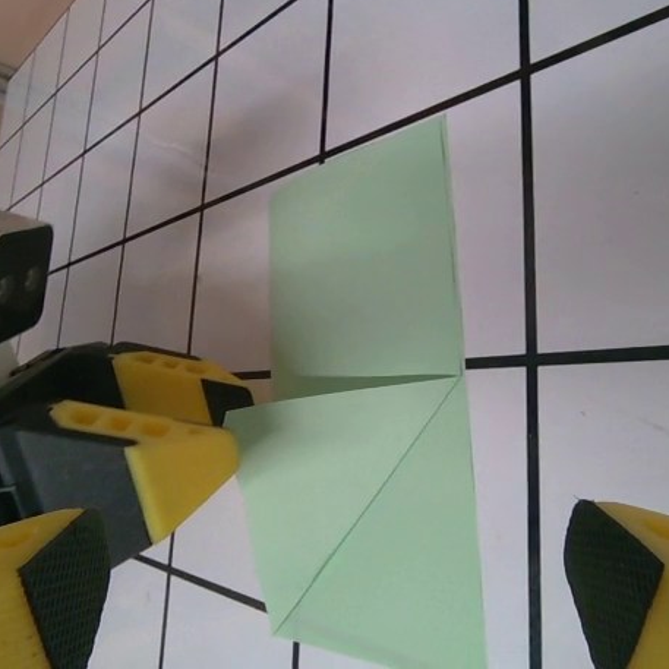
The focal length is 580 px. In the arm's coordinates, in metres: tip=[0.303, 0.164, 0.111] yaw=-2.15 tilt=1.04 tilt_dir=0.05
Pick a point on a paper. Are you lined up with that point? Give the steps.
Paper: pixel (356, 477)
Where the gripper would land if lowered vertically: (590, 521)
Offset right in the image ≈ -0.087 m
Offset up in the image ≈ 0.016 m
Image right, in the arm's axes = (cos(yaw), sin(yaw)) = (cos(-2.15), sin(-2.15)) = (-0.547, -0.837)
Image up, in the arm's axes = (-sin(yaw), cos(yaw)) = (0.837, -0.547)
Move = offset right × image right + offset up × image up = -0.087 × (-0.547, -0.837) + 0.016 × (0.837, -0.547) = (0.061, 0.064) m
Target = tip + move = (0.303, 0.164) + (0.061, 0.064) = (0.364, 0.228) m
Distance to move = √(0.061² + 0.064²) = 0.088 m
Lined up (within 0.02 m)? 0.088 ≥ 0.02, so no
